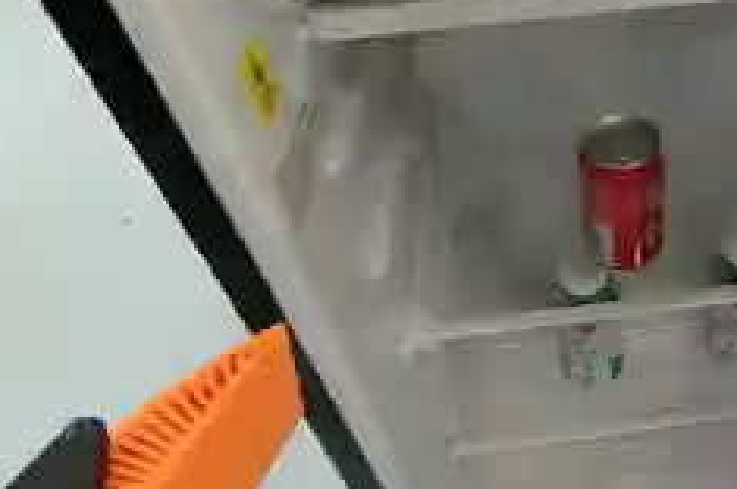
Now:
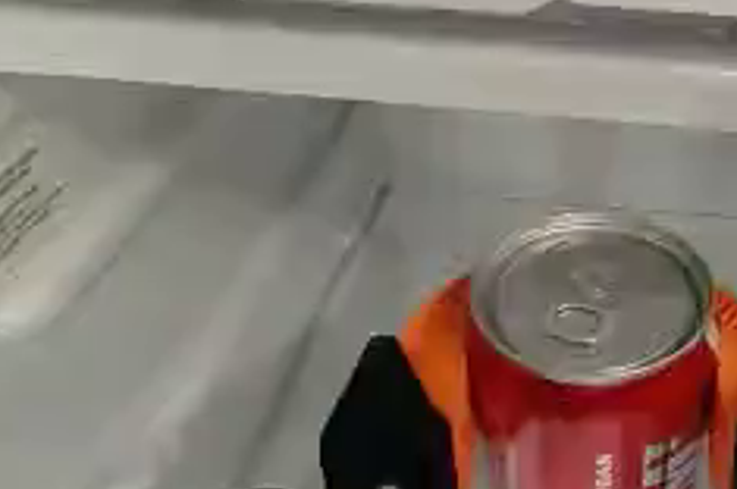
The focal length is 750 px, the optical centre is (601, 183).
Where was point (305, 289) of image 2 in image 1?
[410, 178]
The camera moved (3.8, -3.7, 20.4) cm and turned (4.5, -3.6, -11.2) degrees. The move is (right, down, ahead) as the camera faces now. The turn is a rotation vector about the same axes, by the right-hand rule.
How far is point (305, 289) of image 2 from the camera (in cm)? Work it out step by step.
In image 1: (410, 178)
Lens distortion: small
Corrected for the turn = (410, 178) rotated by (-4.5, 3.6, 11.2) degrees = (458, 204)
Parallax in x = 458 - 305 = 153 px
Pixels from centre = 458 - 601 = -143 px
Depth = (focal length × move right - pixels from centre × move ahead) / parallax = (750 × 3.8 - (-143) × 20.4) / 153 = (2850 - (-2917.2)) / 153 = 5767.2 / 153 = 37.7 cm
